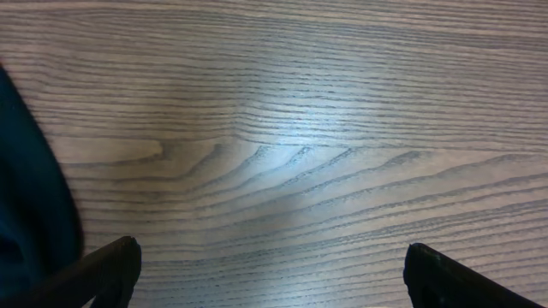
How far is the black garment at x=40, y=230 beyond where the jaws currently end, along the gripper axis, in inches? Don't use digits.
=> Two inches.
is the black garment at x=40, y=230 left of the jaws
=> Yes.
